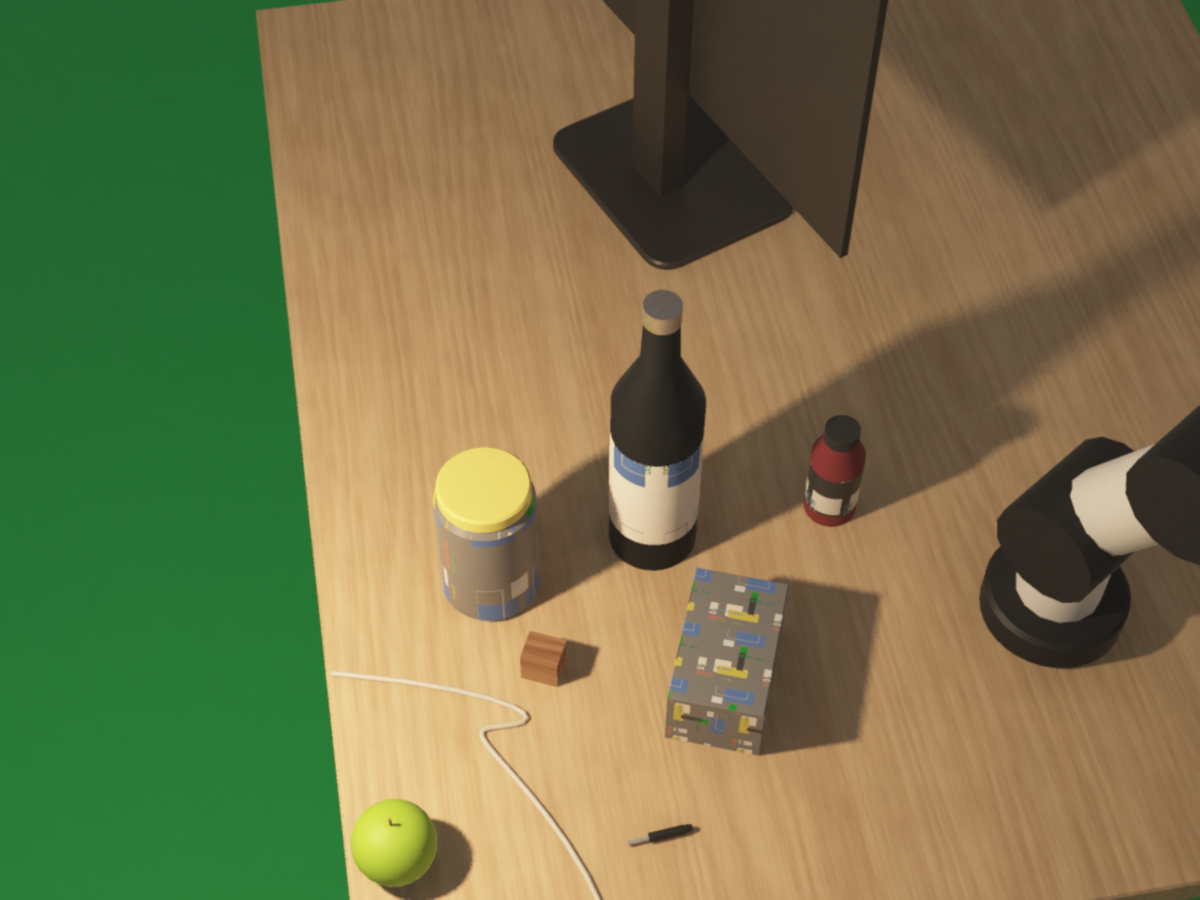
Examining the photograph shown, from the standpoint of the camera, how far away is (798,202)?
1681 millimetres

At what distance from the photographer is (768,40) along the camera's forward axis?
1.60m

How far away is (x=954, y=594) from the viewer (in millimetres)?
1607

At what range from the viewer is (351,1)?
206.4cm

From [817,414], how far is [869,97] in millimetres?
328

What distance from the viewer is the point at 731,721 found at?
4.855 feet

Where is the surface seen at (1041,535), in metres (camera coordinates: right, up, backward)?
(0.341, -0.066, -1.460)

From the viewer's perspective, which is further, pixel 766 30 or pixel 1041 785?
pixel 766 30

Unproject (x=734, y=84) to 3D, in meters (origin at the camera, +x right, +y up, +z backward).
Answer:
(0.120, 0.327, -1.693)

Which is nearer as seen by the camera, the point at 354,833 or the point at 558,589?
the point at 354,833

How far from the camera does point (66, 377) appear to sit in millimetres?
2891

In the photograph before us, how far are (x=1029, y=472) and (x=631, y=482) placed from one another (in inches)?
15.37

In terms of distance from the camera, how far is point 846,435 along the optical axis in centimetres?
157.0

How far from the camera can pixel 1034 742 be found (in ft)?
5.00

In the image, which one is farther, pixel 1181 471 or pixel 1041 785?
pixel 1041 785

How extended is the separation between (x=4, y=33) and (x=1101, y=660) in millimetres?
2496

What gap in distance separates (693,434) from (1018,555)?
0.28m
